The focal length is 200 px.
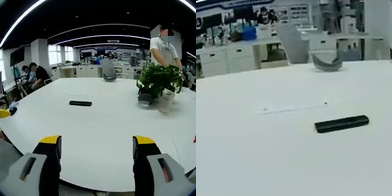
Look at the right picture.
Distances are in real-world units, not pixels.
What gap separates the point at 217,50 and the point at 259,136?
2423 mm

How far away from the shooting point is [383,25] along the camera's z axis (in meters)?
2.750

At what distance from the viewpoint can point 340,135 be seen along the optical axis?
0.484 metres

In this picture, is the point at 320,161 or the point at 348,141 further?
the point at 348,141

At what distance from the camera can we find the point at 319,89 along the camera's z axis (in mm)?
799

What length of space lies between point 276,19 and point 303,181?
16.185 ft

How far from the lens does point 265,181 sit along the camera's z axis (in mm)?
355

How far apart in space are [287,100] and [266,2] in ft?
15.753

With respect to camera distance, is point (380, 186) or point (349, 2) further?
point (349, 2)

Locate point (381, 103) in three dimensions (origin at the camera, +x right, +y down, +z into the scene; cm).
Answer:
(29.4, 1.8, 63.1)

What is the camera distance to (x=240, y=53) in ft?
8.597

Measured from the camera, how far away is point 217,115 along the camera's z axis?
2.127 ft

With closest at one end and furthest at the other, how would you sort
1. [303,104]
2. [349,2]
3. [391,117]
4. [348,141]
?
[348,141] → [391,117] → [303,104] → [349,2]

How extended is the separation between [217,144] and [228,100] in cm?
30.6

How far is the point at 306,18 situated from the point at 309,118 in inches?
183.79

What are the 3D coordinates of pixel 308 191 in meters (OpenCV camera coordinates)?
(0.025, 0.165, 0.324)

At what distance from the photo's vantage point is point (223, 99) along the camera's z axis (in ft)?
2.588

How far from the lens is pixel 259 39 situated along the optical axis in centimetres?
292.9

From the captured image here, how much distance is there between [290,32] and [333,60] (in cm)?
78.6

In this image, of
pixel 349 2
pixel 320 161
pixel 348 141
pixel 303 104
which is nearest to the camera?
pixel 320 161

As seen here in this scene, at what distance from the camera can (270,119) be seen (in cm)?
59.0

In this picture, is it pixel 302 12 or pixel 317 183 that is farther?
pixel 302 12

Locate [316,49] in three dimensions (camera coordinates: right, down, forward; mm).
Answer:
(314, -670, 2710)
